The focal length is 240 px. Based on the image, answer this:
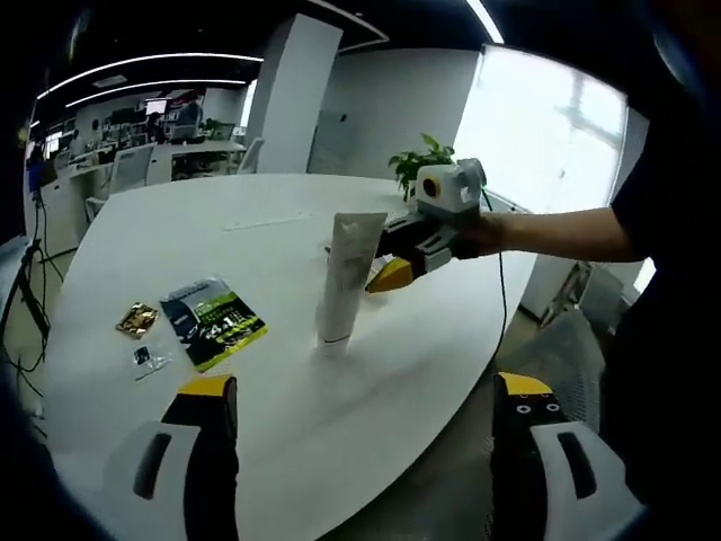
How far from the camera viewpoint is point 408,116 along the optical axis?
2496mm

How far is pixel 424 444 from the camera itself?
0.687ft

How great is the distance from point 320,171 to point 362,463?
13.329 ft

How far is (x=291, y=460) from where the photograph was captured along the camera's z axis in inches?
6.56

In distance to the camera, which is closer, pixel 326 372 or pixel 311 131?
pixel 326 372

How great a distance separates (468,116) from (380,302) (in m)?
2.643

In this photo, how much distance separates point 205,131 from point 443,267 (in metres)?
4.439

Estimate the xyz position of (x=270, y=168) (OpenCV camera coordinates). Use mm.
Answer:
(-1221, -1322, 2723)

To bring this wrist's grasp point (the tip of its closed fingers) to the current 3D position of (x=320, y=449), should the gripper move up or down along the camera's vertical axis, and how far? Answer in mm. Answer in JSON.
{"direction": "down", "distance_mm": 128}

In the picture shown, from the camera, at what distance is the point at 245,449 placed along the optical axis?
160 mm

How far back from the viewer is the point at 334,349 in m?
0.286

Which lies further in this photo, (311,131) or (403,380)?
(311,131)

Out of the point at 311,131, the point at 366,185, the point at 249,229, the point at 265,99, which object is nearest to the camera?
the point at 249,229

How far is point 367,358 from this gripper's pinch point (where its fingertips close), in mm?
194

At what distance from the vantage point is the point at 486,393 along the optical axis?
0.936 ft

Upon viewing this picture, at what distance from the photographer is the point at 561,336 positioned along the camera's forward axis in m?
0.240

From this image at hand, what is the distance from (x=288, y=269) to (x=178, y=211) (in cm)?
44.8

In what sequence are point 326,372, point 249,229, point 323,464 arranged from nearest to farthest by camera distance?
point 323,464 < point 326,372 < point 249,229

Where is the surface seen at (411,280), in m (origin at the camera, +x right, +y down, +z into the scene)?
(0.050, 0.010, 0.250)

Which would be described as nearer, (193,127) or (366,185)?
(366,185)

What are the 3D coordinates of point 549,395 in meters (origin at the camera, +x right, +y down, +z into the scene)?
(0.081, 0.054, 0.070)

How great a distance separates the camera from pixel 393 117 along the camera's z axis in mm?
2629

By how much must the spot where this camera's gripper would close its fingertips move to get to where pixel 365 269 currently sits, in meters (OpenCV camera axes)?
(0.003, -0.051, 0.119)

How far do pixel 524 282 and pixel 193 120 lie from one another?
4.873 meters

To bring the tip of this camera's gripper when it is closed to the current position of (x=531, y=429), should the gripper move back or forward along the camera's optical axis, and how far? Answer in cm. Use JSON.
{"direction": "back", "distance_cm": 7.1}

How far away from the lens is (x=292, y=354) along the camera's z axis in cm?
28.0

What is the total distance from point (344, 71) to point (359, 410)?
4343 mm
